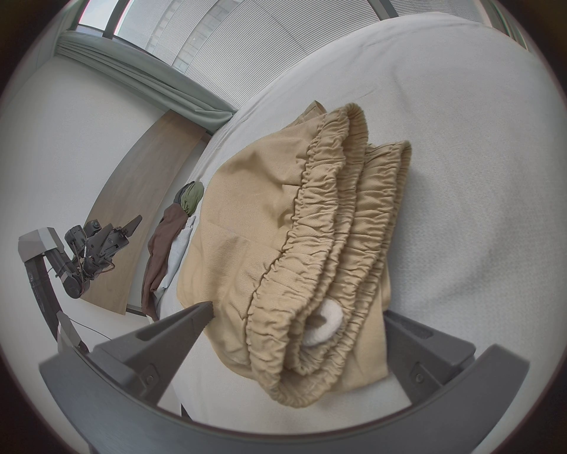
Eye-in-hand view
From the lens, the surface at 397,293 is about 6.1 centimeters away.
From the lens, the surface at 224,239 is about 11.3 centimeters away.
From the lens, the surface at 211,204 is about 15.0 centimeters away.
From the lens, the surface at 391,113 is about 9.7 centimeters away.
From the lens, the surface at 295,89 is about 30.0 centimeters away.
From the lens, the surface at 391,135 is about 9.2 centimeters away.
